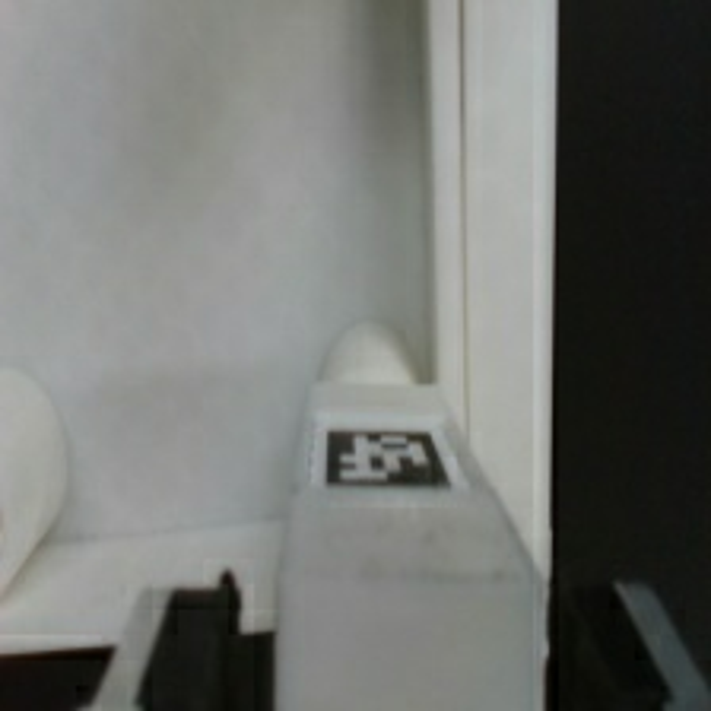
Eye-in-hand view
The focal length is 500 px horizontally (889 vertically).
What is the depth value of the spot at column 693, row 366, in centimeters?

15.2 centimeters.

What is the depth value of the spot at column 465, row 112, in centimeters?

11.7 centimeters.

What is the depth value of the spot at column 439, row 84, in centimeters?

11.7 centimeters.

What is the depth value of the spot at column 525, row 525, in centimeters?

13.3 centimeters.

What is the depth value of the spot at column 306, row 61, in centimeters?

14.2 centimeters.

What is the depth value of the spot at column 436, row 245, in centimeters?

12.3 centimeters.

